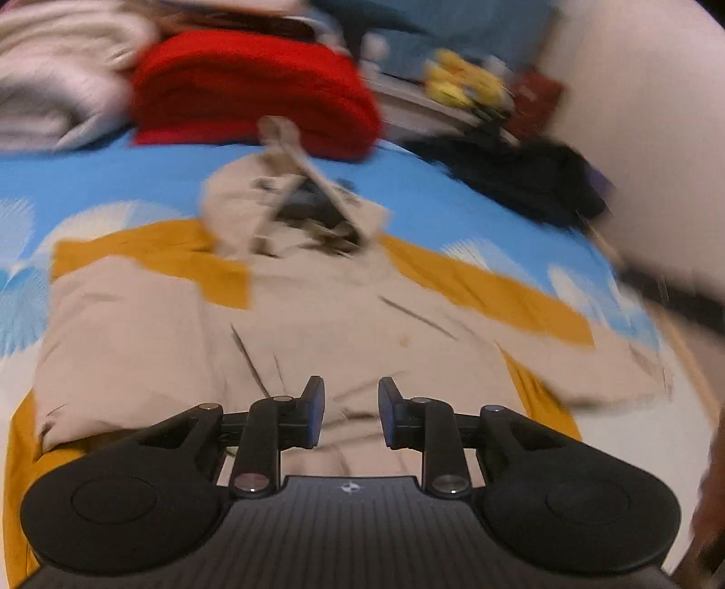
Question: What's nearer the camera in this picture, the hooded coat located at (316, 326) or the surface at (572, 134)?
Answer: Pretty sure it's the hooded coat located at (316, 326).

Question: Determine the additional camera distance of the surface at (464, 82) over the surface at (78, 182).
Answer: About 75.8cm further away.

Question: What's the distance to the surface at (405, 212) from the camera position?
Answer: About 64.7cm from the camera.

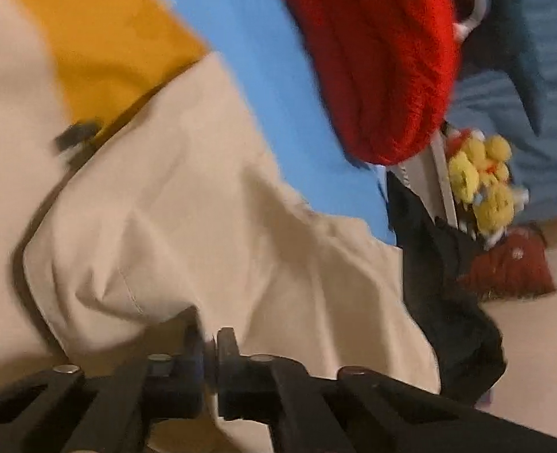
Question: What's nearer the camera in this picture, the surface at (462, 138) or the surface at (246, 58)?
Answer: Pretty sure it's the surface at (246, 58).

Question: What's the distance to the surface at (432, 246) from the camera position?
Answer: About 103.7cm from the camera.

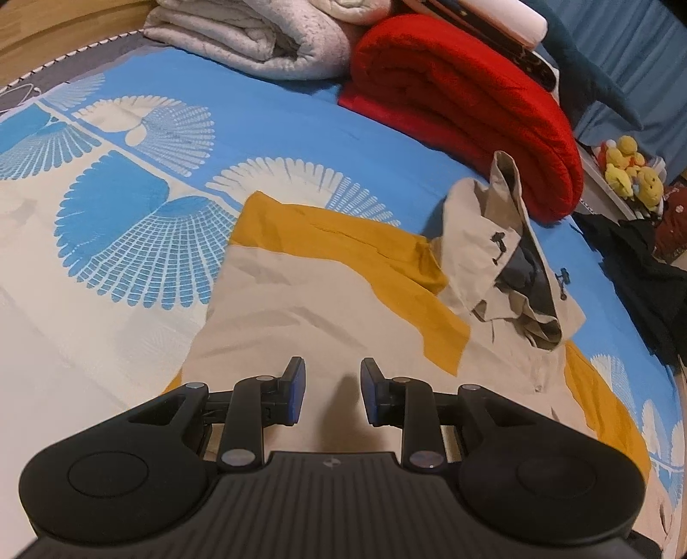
Question: What's nearer the camera in this picture, the surface at (487, 417) or the surface at (475, 51)?
Answer: Pretty sure it's the surface at (487, 417).

Question: What's the distance to the bed located at (301, 125) from the camera position?
Answer: About 47.8cm from the camera.

